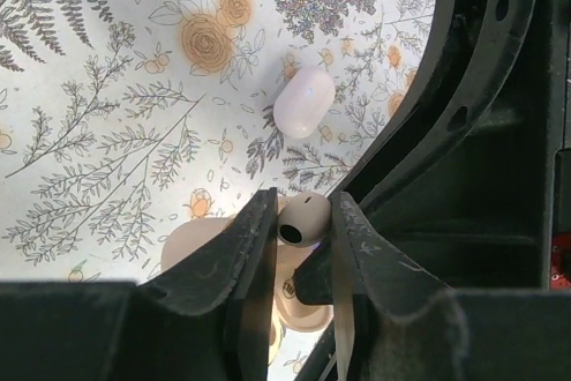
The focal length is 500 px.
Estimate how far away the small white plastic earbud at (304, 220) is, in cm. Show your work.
Real size ≈ 1.5 cm
Edge pixels: (304, 193), (304, 246)
Size in pixels = 246 - 193 = 53 px
Distance = focal length × real size / size in pixels = 500 × 1.5 / 53 = 14.2 cm
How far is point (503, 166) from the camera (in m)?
0.15
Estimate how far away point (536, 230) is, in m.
0.15
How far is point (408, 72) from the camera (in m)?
0.52
